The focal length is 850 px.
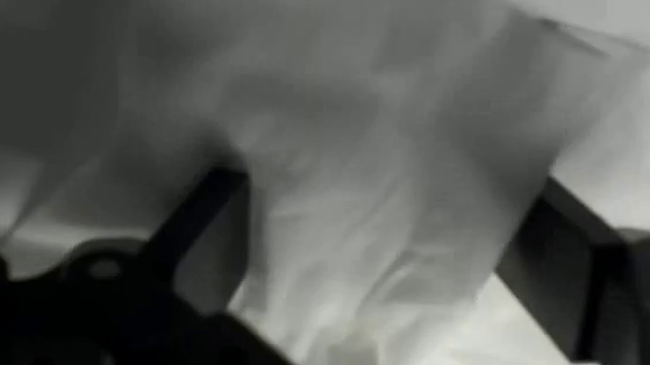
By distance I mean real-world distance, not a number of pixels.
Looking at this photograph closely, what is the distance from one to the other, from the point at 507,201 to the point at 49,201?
8.5cm

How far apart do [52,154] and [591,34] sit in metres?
0.103

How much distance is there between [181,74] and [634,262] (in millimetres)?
76

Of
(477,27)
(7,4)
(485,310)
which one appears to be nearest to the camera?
(7,4)

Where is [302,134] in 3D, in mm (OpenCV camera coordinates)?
(-4, -9, 157)

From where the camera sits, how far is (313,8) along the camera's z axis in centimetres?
14.8

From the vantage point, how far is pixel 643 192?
0.610ft

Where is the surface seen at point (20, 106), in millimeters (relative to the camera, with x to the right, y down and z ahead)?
(-53, -13, 143)

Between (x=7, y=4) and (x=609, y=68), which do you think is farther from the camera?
(x=609, y=68)

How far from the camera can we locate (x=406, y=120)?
0.526 ft

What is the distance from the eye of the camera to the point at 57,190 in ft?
0.495

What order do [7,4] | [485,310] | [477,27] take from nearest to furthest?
[7,4] < [477,27] < [485,310]

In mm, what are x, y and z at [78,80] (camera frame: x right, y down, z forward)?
(-43, -18, 144)

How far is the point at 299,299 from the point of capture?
0.170 metres

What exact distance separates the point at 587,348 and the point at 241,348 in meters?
0.073

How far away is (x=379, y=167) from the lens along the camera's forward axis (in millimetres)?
163

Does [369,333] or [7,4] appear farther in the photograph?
[369,333]

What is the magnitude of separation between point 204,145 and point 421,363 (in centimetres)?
6.8

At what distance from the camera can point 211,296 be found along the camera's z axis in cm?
14.0

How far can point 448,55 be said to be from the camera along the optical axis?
15.9 centimetres

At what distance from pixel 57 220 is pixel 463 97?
78 mm

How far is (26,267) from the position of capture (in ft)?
0.510

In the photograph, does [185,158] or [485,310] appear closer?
[185,158]
